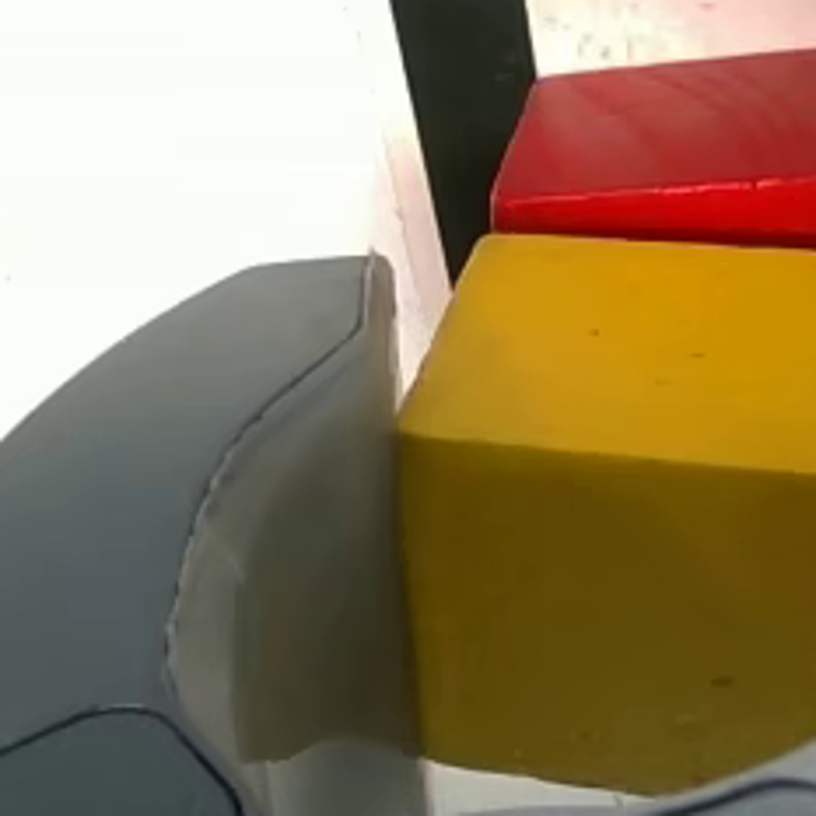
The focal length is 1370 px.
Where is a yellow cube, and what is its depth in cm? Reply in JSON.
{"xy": [632, 432], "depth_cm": 11.5}
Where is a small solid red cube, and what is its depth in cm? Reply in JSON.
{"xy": [719, 148], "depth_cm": 15.6}
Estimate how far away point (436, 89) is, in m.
0.19
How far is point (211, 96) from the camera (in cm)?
19.7
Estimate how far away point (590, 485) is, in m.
0.11
